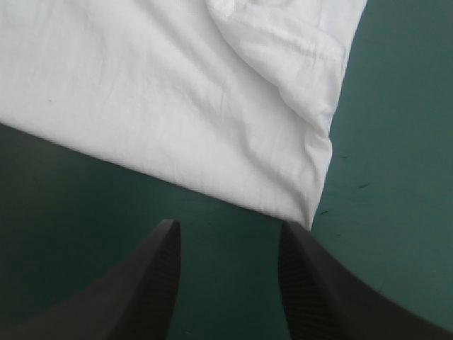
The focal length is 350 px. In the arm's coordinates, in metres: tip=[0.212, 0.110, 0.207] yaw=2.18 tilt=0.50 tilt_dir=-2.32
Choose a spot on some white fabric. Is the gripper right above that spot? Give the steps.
White fabric: at (209, 95)
Where the gripper would land: (246, 221)
Error right in the picture ≈ -0.026 m
Error up in the picture ≈ 0.088 m
Picture right, in the arm's axes = (cos(yaw), sin(yaw)) = (cos(2.18), sin(2.18)) = (-0.572, 0.820)
Picture up, in the arm's axes = (-sin(yaw), cos(yaw)) = (-0.820, -0.572)
Move = error right · picture right + error up · picture up = -0.026 · (-0.572, 0.820) + 0.088 · (-0.820, -0.572) = (-0.057, -0.072) m
Target = tip + move = (0.212, 0.110) + (-0.057, -0.072) = (0.155, 0.038) m
Length of the move = √((-0.057)² + (-0.072)²) = 0.092 m
Lined up (within 0.02 m)? 0.092 ≥ 0.02, so no
